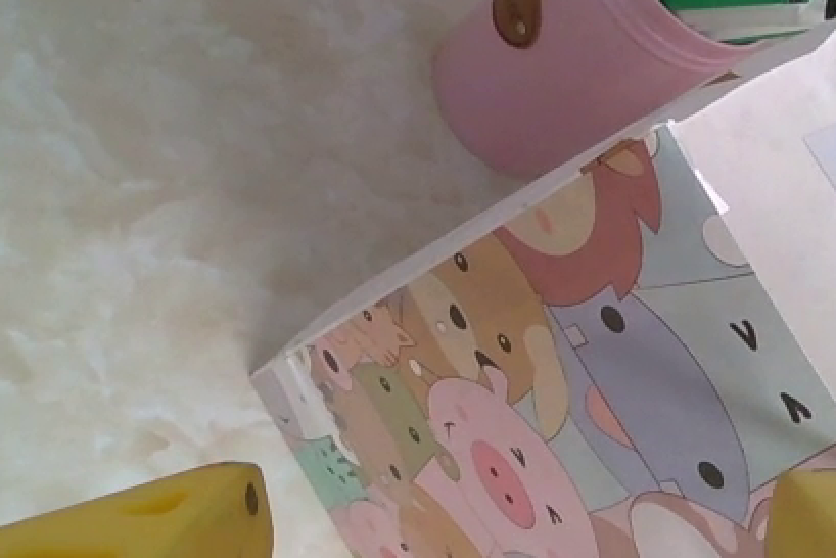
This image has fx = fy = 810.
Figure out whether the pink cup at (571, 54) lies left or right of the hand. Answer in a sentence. To reach the pink cup at (571, 54), the hand has to go right.
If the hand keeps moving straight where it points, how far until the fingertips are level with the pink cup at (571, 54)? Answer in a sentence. The remaining forward travel before the fingers are even with the pink cup at (571, 54) is 29.5 centimetres.
